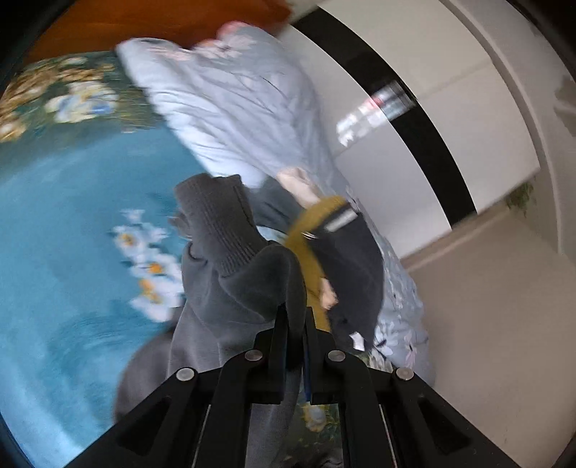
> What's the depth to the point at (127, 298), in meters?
0.232 meters
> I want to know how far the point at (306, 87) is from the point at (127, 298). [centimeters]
92.7 centimeters
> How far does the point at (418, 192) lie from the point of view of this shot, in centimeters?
142.1 centimeters
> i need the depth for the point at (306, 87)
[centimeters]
72.0 centimeters
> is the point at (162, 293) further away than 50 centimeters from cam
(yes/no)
no
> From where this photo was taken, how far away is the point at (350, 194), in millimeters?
1193 millimeters
